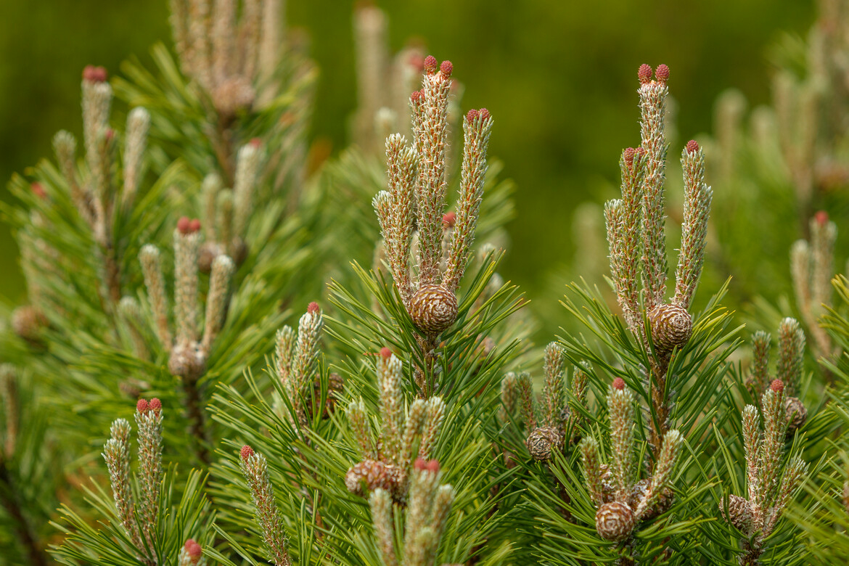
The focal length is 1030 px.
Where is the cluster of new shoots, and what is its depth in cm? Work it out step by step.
Pixel: (649, 241)
Edge pixels: (655, 71), (655, 455)
Size in the image = 455 - 71 = 384 px
True size: about 18.6 cm
Depth = focal length * true size / size in the image = 1030 * 18.6 / 384 = 49.9 cm
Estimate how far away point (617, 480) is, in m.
0.49
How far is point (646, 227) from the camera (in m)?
0.50
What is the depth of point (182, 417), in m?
0.64
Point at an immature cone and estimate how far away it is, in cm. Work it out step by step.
Pixel: (372, 477)
Edge pixels: (345, 479), (400, 476)
Size in the image = sqrt((400 - 345)^2 + (479 - 476)^2) = 55 px
True size: about 2.5 cm
Depth = focal length * true size / size in the image = 1030 * 2.5 / 55 = 46.8 cm
